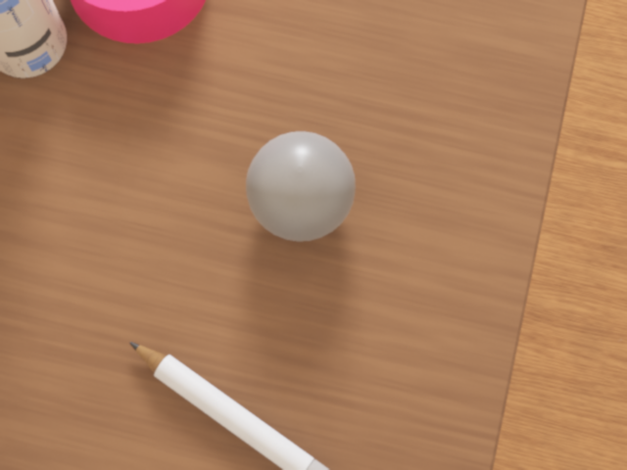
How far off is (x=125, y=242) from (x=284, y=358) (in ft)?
0.410

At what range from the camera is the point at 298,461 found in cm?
67.4

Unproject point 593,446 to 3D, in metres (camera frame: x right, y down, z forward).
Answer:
(0.389, 0.295, 1.596)

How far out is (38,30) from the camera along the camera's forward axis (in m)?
0.704

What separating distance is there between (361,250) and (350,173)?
60 millimetres

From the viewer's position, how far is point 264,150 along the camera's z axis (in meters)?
0.685

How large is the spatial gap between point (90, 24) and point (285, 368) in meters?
0.261

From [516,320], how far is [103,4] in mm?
323

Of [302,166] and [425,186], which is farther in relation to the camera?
[425,186]

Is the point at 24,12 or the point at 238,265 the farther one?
the point at 238,265

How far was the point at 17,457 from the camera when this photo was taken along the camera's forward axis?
0.691 metres

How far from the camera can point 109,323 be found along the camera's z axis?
0.712 m

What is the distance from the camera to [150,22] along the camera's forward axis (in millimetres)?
734

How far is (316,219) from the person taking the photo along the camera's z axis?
26.56 inches

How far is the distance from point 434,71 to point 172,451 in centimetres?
29.5

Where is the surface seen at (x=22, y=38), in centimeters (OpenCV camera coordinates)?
(-17.7, -11.9, 69.8)

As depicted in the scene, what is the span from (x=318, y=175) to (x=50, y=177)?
7.28 inches

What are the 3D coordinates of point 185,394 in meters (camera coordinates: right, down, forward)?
(-0.076, 0.095, 0.687)

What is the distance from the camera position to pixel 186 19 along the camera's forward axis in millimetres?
756

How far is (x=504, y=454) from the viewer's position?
1594 millimetres

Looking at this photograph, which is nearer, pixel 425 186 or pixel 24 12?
pixel 24 12
